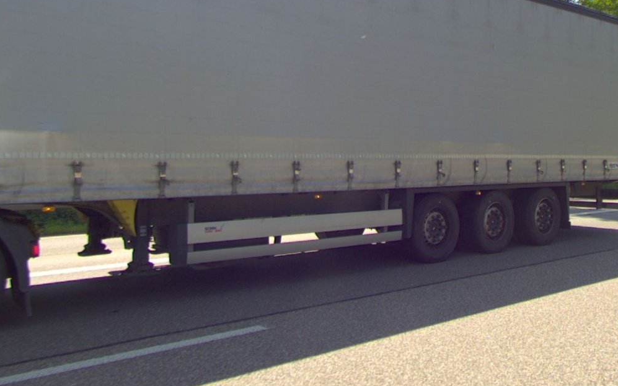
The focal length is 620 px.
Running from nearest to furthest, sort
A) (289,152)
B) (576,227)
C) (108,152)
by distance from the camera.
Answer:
(108,152)
(289,152)
(576,227)

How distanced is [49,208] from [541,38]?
764cm

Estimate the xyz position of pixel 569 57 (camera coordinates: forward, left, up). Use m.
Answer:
(10.10, -4.45, 2.22)

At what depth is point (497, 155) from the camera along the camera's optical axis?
898 centimetres

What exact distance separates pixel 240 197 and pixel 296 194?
0.78 metres

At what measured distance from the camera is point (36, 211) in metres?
5.94

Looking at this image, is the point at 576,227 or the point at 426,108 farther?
the point at 576,227

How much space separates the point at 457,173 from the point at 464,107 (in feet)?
2.99

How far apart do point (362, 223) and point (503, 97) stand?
3227mm

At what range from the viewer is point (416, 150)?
8.05 m

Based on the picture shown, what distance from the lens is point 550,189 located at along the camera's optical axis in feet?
32.9

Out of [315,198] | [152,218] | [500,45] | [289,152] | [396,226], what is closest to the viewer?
[152,218]

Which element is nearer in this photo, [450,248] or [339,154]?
[339,154]

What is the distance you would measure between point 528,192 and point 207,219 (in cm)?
563

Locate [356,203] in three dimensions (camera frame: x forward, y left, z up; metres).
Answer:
(8.22, -0.65, -0.13)

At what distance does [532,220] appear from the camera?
32.2 ft

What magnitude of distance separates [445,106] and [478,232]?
2005 millimetres

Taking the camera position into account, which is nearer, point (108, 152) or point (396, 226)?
point (108, 152)

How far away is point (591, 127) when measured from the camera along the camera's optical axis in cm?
1055

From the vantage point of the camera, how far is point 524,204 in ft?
32.5

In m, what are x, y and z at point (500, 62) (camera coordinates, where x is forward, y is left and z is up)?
(9.06, -2.91, 1.90)

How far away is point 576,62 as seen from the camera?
10.3 meters

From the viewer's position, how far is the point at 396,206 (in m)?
8.39
